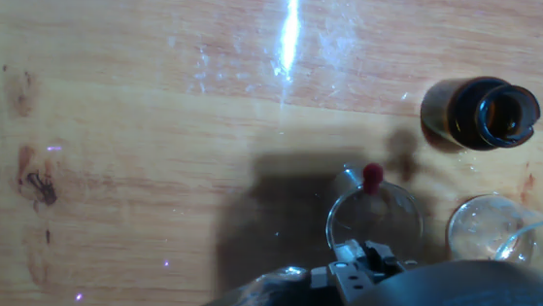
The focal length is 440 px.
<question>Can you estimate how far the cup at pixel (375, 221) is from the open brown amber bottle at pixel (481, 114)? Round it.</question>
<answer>6 inches or so.</answer>
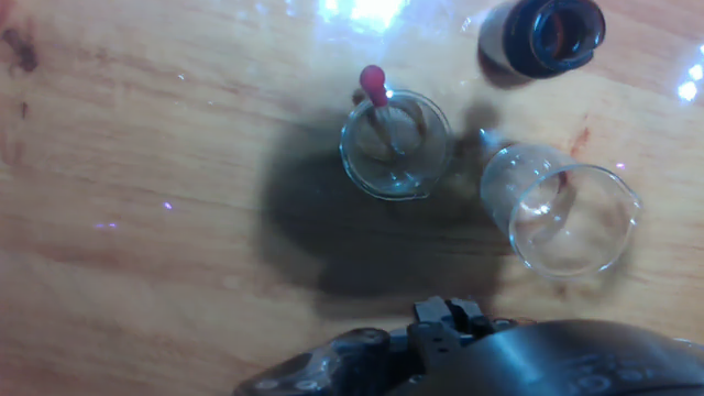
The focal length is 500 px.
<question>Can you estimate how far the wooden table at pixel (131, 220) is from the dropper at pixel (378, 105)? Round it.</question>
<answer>10 inches or so.</answer>
